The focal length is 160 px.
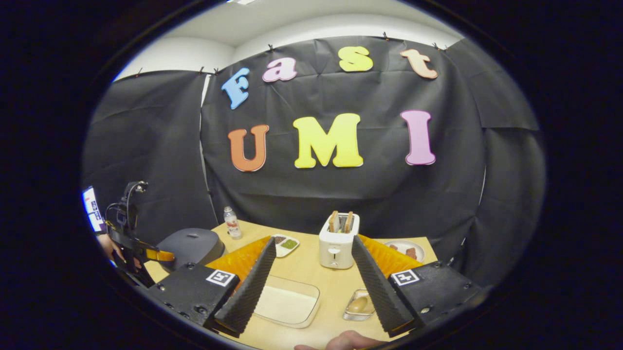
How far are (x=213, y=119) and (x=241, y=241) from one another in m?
0.883

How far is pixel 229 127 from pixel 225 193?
51.0 cm

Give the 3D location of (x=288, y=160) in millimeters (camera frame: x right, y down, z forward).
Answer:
(-131, -107, 833)

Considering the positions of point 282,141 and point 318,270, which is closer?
point 318,270

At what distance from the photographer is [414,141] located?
2.018 ft

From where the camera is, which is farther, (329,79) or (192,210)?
(192,210)

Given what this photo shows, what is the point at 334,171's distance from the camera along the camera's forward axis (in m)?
0.777

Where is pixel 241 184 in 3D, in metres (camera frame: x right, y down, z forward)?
(-0.447, 0.049, 0.907)

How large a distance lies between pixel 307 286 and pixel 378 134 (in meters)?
0.772

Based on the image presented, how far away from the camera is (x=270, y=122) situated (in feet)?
2.681

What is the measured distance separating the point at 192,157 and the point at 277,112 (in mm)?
666

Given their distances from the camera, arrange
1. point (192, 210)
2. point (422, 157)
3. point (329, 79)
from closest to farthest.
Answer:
1. point (422, 157)
2. point (329, 79)
3. point (192, 210)

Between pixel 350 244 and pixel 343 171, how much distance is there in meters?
0.430

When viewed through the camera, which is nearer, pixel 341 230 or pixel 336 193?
pixel 341 230

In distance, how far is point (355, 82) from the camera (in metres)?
0.658

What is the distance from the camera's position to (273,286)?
376 mm

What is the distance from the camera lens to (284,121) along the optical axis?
2.649ft

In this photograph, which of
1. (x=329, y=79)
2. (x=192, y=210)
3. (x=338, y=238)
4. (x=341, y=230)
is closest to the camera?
(x=338, y=238)

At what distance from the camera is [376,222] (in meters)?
0.745

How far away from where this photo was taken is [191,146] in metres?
0.795

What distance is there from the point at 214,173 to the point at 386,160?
3.494 feet

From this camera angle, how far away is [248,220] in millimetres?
952

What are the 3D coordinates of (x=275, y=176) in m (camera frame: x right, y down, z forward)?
(-0.211, -0.012, 0.862)
